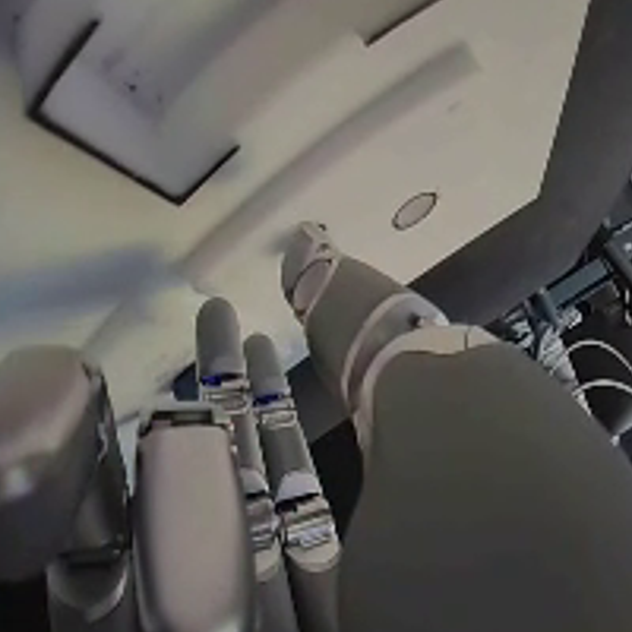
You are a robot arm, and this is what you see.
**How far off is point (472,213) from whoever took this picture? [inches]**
9.2

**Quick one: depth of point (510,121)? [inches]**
6.7

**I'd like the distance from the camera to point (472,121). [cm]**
15.6

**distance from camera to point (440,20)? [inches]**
4.3

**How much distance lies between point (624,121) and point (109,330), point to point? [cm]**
30.0

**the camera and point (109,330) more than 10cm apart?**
yes

